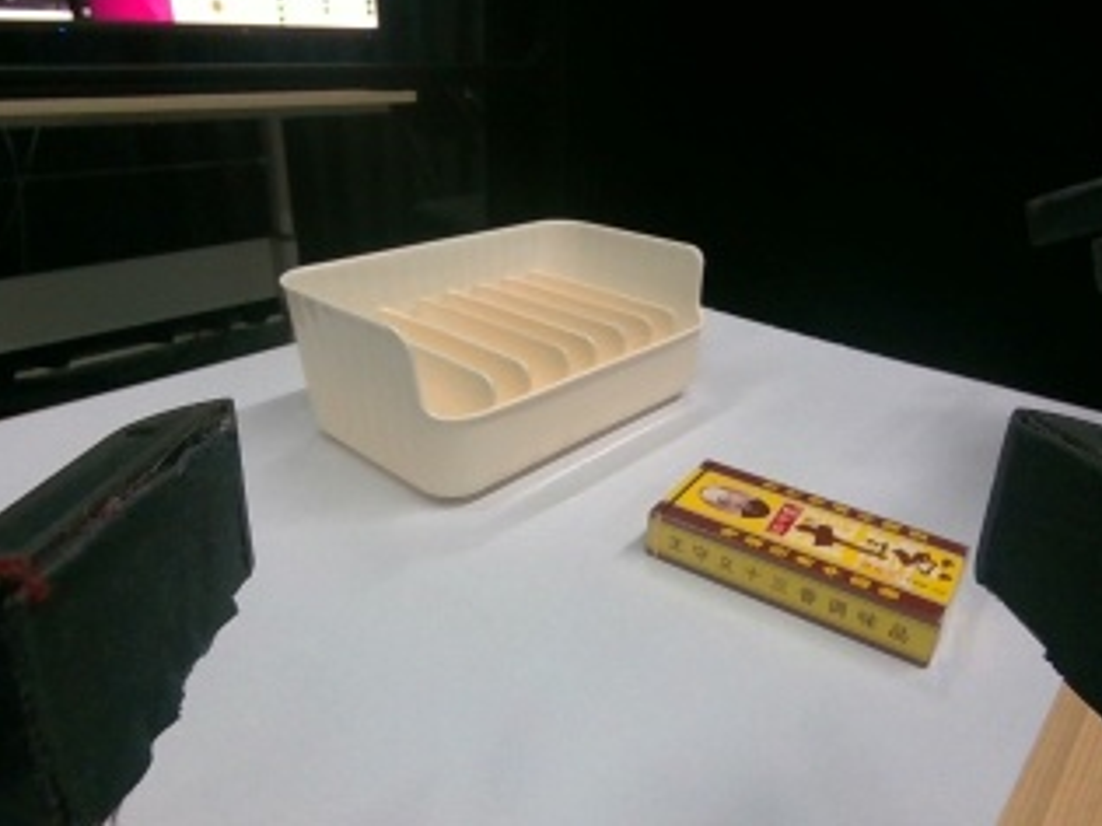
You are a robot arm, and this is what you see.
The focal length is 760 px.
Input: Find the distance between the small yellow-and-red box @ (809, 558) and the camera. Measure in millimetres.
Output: 304mm
